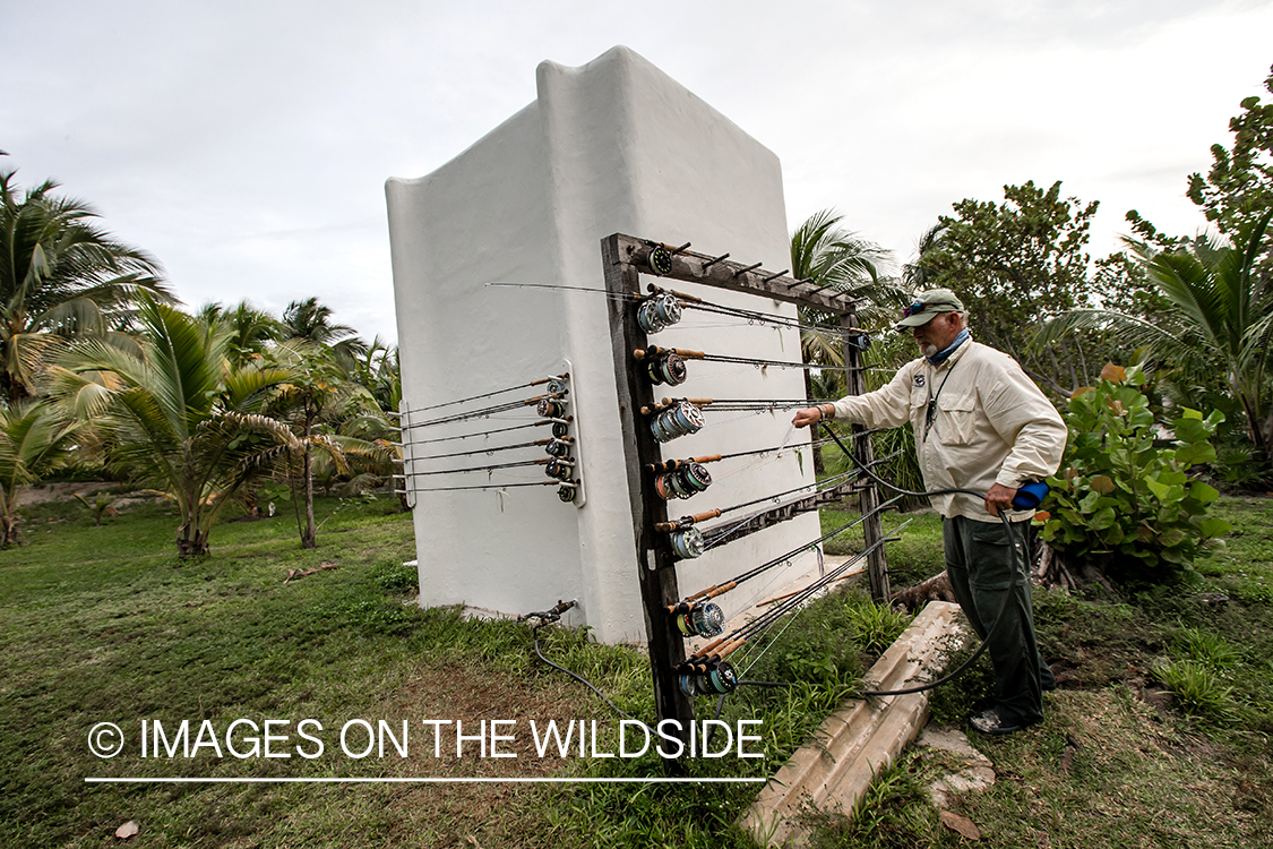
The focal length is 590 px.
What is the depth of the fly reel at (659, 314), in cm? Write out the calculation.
Edge pixels: (637, 321), (680, 300)
Real size ≈ 21.2 cm
Size in the image = √((680 - 637)² + (321 - 300)²) = 48 px
Depth = focal length × real size / size in the image = 590 × 21.2 / 48 = 260.6 cm
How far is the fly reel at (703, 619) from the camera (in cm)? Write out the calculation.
Edge pixels: (676, 619), (724, 619)
Real size ≈ 21.3 cm
Size in the image = 724 - 676 = 48 px
Depth = focal length × real size / size in the image = 590 × 21.3 / 48 = 261.8 cm
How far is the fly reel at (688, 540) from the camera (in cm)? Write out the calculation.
Edge pixels: (669, 542), (704, 542)
Real size ≈ 15.6 cm
Size in the image = 704 - 669 = 35 px
Depth = focal length × real size / size in the image = 590 × 15.6 / 35 = 263.0 cm
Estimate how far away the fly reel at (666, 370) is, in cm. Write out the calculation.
Edge pixels: (646, 370), (686, 370)
Real size ≈ 18.4 cm
Size in the image = 686 - 646 = 40 px
Depth = focal length × real size / size in the image = 590 × 18.4 / 40 = 271.4 cm
